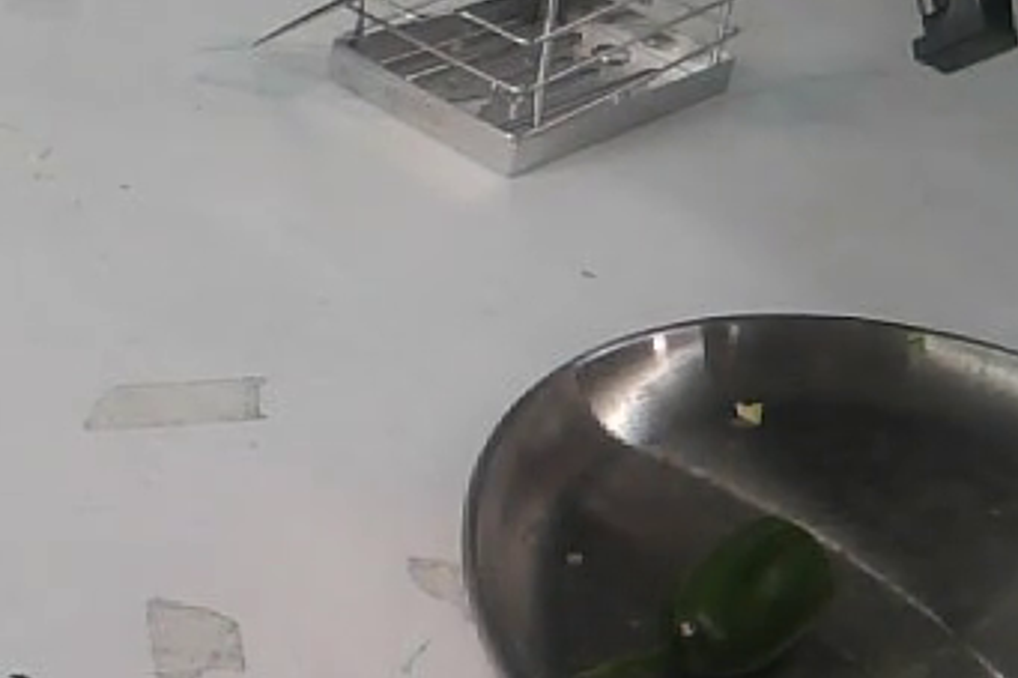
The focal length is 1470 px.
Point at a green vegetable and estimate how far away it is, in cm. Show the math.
Pixel: (747, 601)
Opposite edges: (679, 592), (753, 670)
Apparent span = √((753 − 679)² + (670 − 592)²) = 108 px
Real span ≈ 2.5 cm
Depth = focal length × real span ÷ apparent span = 1470 × 2.5 ÷ 108 = 34.0 cm
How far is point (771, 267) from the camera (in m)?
0.521
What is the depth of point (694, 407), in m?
0.434
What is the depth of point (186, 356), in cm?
43.2
